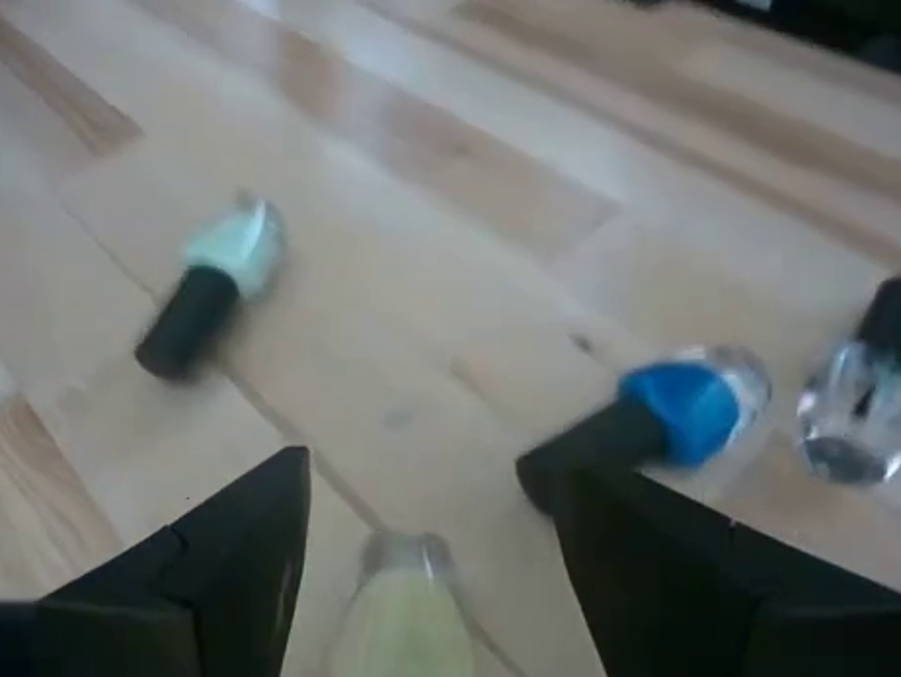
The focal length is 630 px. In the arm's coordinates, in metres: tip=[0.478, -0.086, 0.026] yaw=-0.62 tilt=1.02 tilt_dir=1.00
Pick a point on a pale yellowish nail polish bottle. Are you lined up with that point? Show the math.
Pale yellowish nail polish bottle: at (402, 609)
Where the gripper would land if it went straight down: (441, 559)
Gap right in the picture: about -0.008 m
Gap up in the picture: about -0.016 m
Picture right, in the arm's axes = (cos(yaw), sin(yaw)) = (cos(-0.62), sin(-0.62)) = (0.814, -0.581)
Picture up, in the arm's axes = (-sin(yaw), cos(yaw)) = (0.581, 0.814)
Move = gap right * picture right + gap up * picture up = -0.008 * (0.814, -0.581) + (-0.016) * (0.581, 0.814) = (-0.016, -0.008) m
New position = tip + move = (0.478, -0.086) + (-0.016, -0.008) = (0.462, -0.094) m
Distance to move = sqrt((-0.016)^2 + (-0.008)^2) = 0.018 m
Lined up (within 0.02 m)? 0.018 < 0.02, so yes
